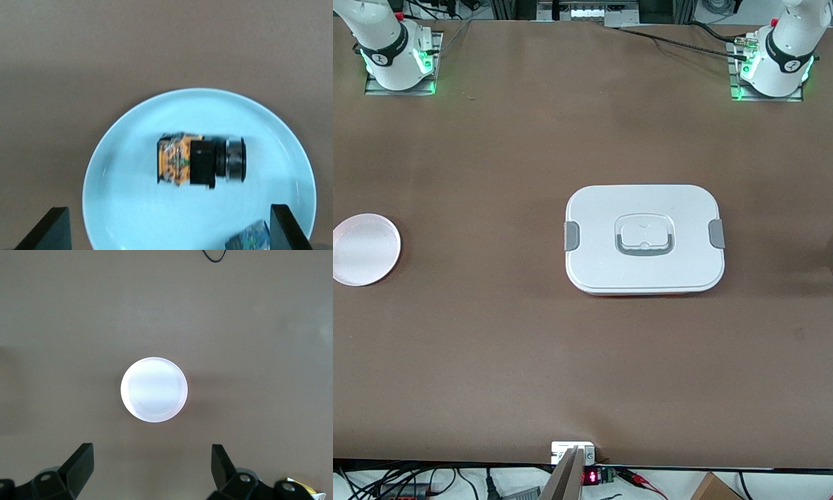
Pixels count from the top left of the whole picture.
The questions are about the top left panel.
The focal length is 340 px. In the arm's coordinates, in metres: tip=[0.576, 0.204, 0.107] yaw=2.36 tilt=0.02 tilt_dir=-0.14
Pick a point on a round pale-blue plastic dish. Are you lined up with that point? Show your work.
Round pale-blue plastic dish: at (121, 221)
Spot straight below the gripper: (181, 156)
Error right in the image ≈ -0.055 m
Error up in the image ≈ -0.064 m
Image right, in the arm's axes = (cos(yaw), sin(yaw)) = (cos(2.36), sin(2.36)) = (-0.710, 0.704)
Image up, in the arm's axes = (-sin(yaw), cos(yaw)) = (-0.704, -0.710)
Move = error right × image right + error up × image up = -0.055 × (-0.710, 0.704) + (-0.064) × (-0.704, -0.710) = (0.084, 0.007) m
New position = tip + move = (0.576, 0.204) + (0.084, 0.007) = (0.660, 0.211) m
Length of the move = √(0.084² + 0.007²) = 0.084 m
Lined up (within 0.02 m)? 0.084 ≥ 0.02, so no
